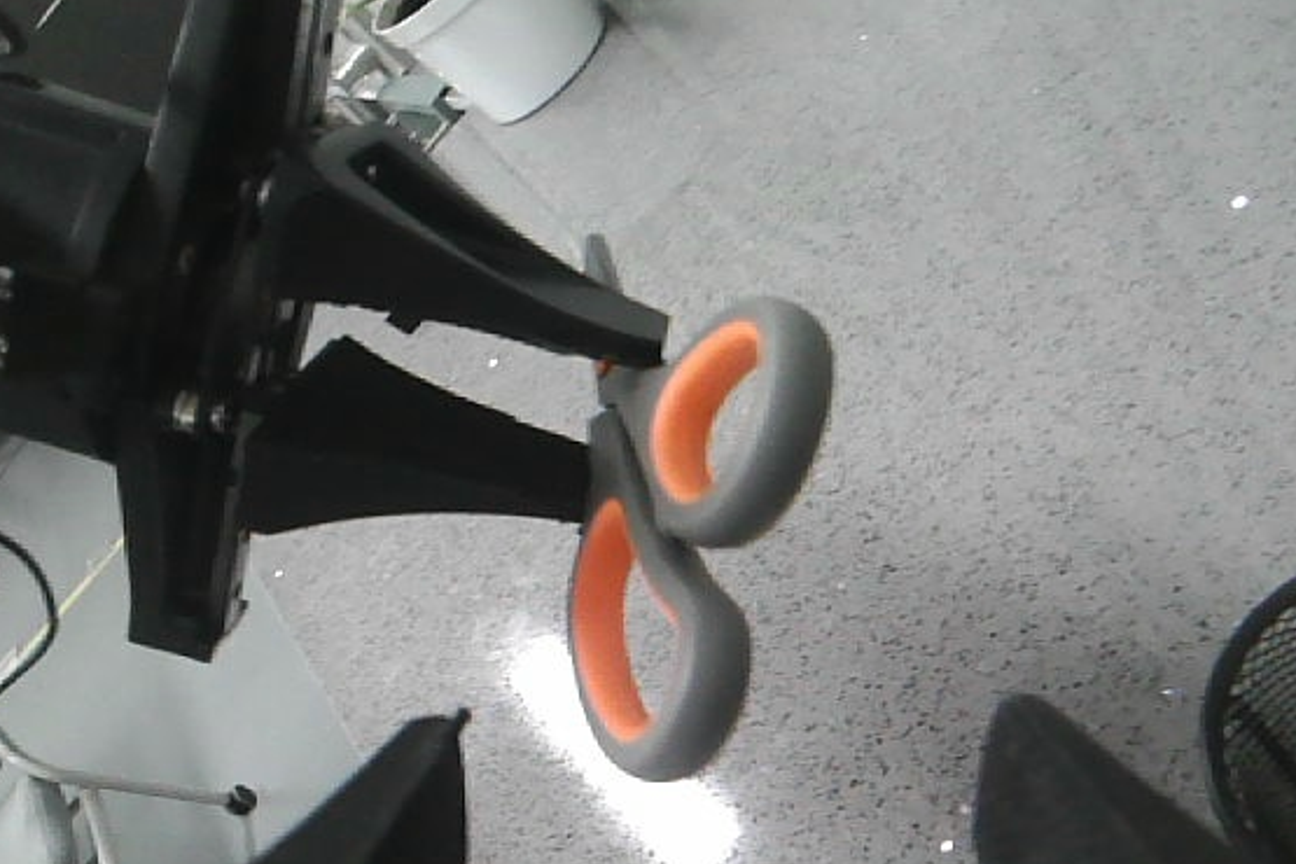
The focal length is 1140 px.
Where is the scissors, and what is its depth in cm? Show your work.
Position in the image: (659, 503)
Edges: (648, 779), (726, 312)
Size in the image = √((726 - 648)² + (779 - 312)²) = 473 px
Real size ≈ 6.8 cm
Depth = focal length · real size / size in the image = 1140 · 6.8 / 473 = 16.4 cm
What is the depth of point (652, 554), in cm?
17.2
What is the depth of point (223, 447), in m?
0.211
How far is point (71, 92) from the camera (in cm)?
19.6
